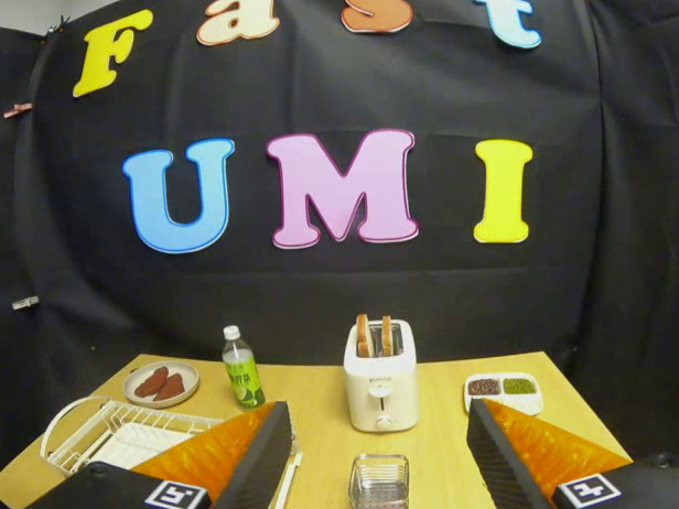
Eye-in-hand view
Determine whether the green-labelled bottle seen at (241, 369) is positioned farther from the camera than pixel (322, 293).
Answer:
No
I need to know which is nearer the camera, the white divided dish seen at (503, 391) or the white toaster seen at (380, 383).
Answer:
It looks like the white toaster is nearer.
Is the wooden table seen at (439, 495) farther from the camera than pixel (427, 400), or is it the other way around?
Answer:
The more distant is pixel (427, 400).
Please verify whether the lens is less than 850 millimetres from pixel (383, 332).
Answer:
Yes
How far does the camera sit from pixel (191, 198)?
Answer:
About 855 millimetres from the camera.
What is the depth value of pixel (676, 295)?
Answer:
About 651 millimetres.
How far does the white toaster seen at (380, 383) sit from the green-labelled bottle seen at (241, 369)?
Answer:
About 271 millimetres, straight-line.
